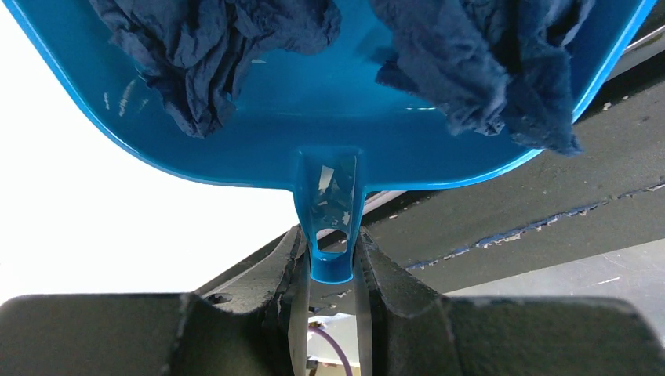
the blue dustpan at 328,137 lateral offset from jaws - 0.1 cm left
